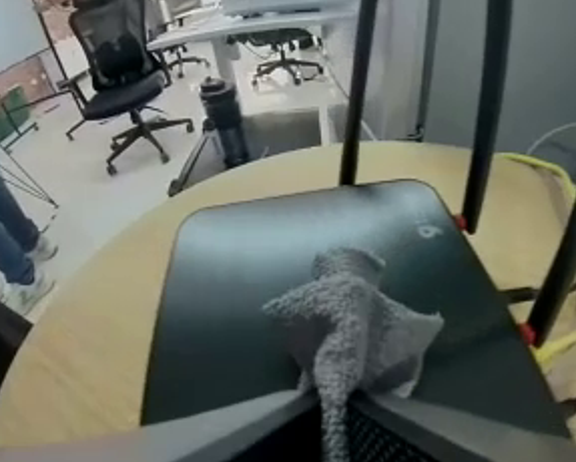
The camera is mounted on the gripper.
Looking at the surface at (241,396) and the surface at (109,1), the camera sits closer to the surface at (241,396).
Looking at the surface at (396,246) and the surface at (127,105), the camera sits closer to the surface at (396,246).
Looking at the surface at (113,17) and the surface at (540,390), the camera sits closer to the surface at (540,390).
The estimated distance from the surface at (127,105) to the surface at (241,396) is 76.3in.
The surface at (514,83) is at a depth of 12.6in.
